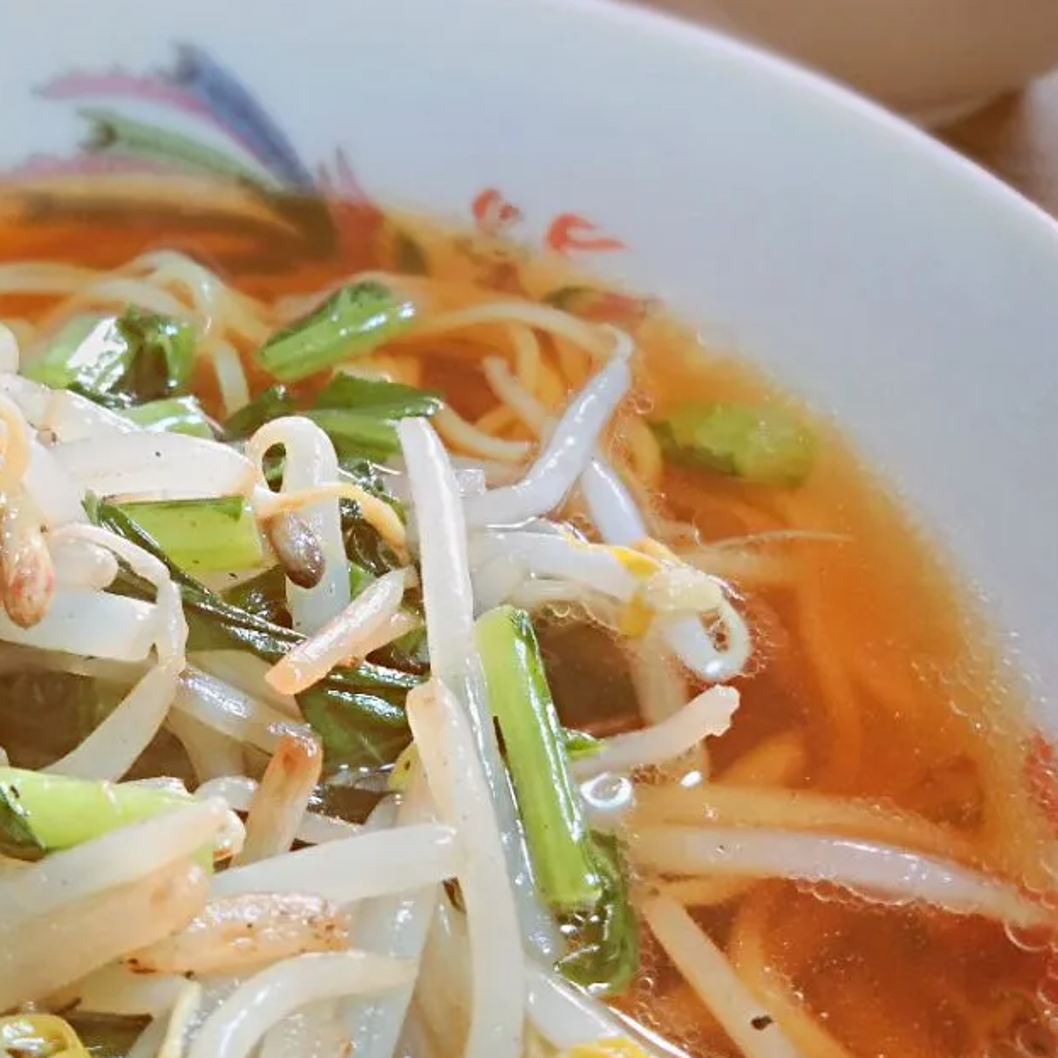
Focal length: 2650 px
depth from camera for point (1048,602)
[cm] Leave out the unit.
Answer: 22.5
Range to the green leafy vegetable seen at (557,810) in cm? Leave out the unit.
Answer: 21.2
Tell me which of point (39,225) and point (665,982) is more distant from the lens.
Answer: point (39,225)
Can you tell how far point (570,638) is from the camera in cm? Leave out the unit.
Answer: 23.2
Find the distance between the green leafy vegetable seen at (557,810) and point (39,225). [cm] Leave out the unit.
Answer: 10.3
Distance between point (1048,602) and point (665,982) please
[cm] Leave out the unit.
Answer: 4.7
